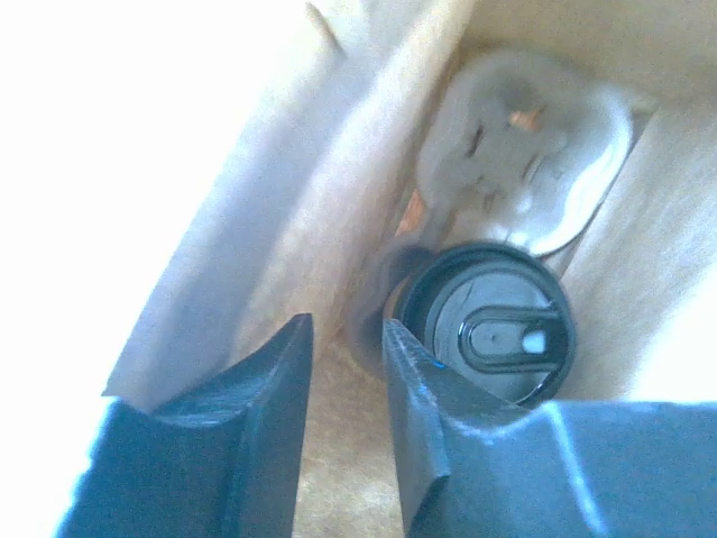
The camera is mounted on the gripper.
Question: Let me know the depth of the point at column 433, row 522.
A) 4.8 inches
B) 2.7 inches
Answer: B

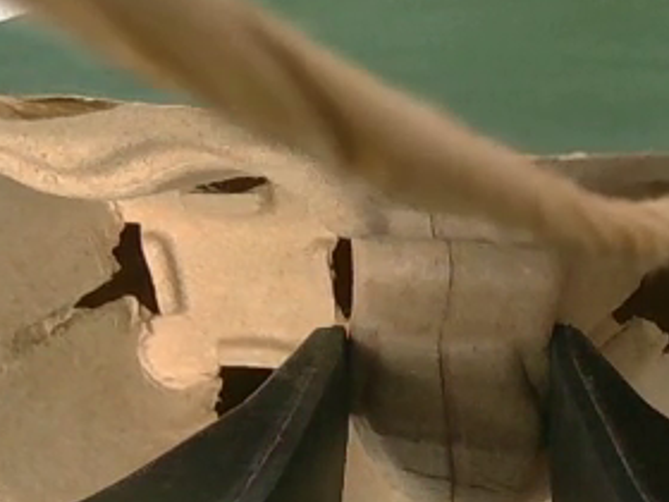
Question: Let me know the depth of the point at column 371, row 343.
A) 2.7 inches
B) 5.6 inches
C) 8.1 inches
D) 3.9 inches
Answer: B

